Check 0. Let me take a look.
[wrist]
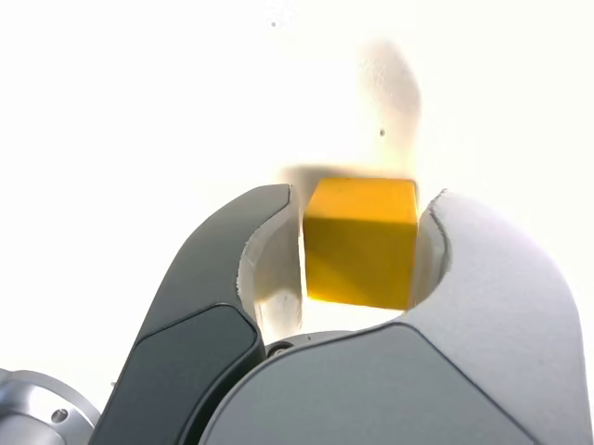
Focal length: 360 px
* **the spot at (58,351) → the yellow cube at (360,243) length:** 29 cm
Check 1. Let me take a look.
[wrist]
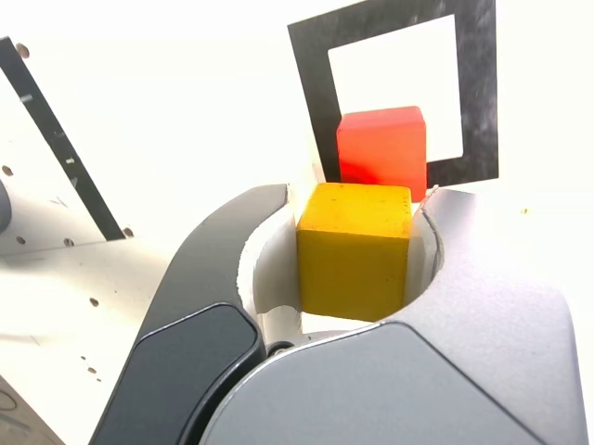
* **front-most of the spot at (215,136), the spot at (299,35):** the spot at (299,35)
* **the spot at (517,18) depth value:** 16 cm
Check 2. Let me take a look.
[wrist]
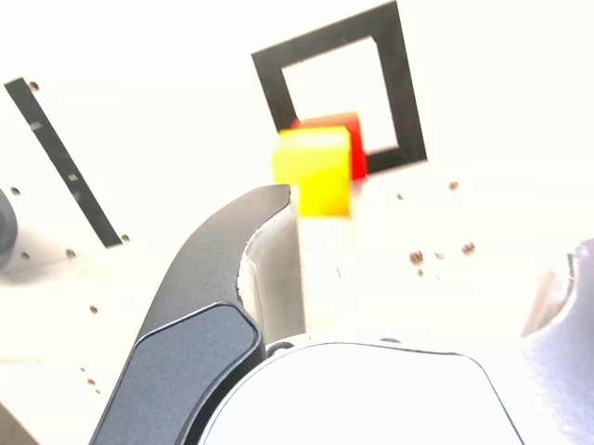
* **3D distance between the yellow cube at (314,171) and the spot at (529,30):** 16 cm
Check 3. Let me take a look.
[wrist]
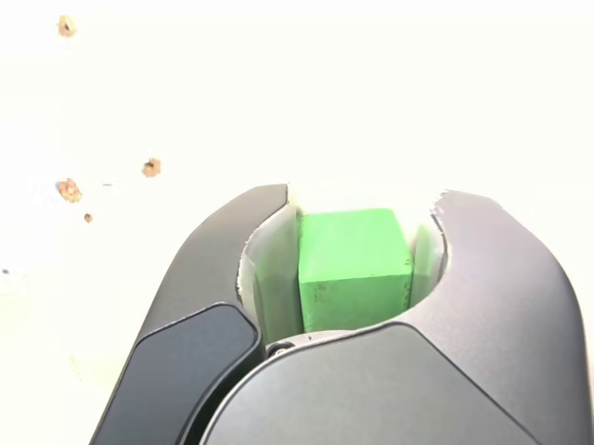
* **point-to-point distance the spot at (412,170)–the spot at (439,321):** 10 cm
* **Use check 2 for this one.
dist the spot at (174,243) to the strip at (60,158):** 12 cm
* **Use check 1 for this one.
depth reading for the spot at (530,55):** 17 cm
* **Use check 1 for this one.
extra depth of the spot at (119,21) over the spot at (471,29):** 3 cm
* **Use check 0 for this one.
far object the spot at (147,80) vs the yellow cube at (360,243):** the spot at (147,80)
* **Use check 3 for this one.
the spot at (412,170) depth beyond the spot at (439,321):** 8 cm
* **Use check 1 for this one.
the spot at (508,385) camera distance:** 5 cm
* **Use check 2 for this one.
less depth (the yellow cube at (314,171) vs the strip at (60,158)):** the yellow cube
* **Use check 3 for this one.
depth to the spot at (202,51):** 13 cm
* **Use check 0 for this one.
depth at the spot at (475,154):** 14 cm
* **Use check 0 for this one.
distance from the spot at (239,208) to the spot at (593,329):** 17 cm
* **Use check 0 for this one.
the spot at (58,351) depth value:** 29 cm
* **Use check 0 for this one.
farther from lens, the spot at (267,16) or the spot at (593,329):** the spot at (593,329)
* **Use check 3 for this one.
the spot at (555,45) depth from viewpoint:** 12 cm
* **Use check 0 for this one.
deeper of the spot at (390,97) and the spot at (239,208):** the spot at (390,97)
